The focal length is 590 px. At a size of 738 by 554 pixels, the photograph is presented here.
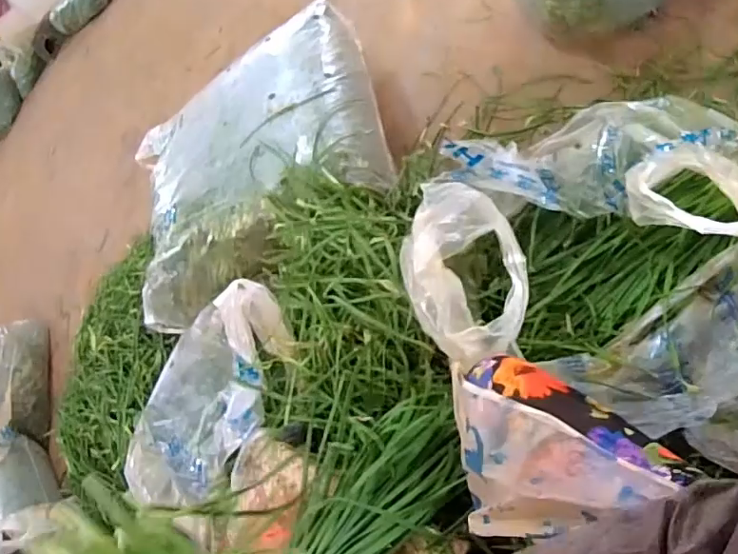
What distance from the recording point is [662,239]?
75.2 centimetres

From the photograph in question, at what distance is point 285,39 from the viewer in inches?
48.79

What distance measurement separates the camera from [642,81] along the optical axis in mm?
1028

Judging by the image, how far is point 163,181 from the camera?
4.248ft

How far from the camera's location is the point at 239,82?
124.5cm

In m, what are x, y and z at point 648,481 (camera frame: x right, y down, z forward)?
(0.219, 0.173, 0.418)

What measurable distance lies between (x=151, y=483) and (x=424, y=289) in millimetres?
723

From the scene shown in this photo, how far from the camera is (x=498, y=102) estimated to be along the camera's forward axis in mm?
1206

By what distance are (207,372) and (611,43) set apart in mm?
1094

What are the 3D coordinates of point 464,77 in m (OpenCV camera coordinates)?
(0.208, -0.464, 1.291)

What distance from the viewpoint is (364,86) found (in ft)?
3.935

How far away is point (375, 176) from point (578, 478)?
74.7 centimetres

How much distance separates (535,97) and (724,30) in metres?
0.433

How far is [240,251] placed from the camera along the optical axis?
116.4 centimetres

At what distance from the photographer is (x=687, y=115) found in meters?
0.765

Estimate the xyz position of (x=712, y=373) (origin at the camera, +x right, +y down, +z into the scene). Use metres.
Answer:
(0.418, 0.127, 0.625)
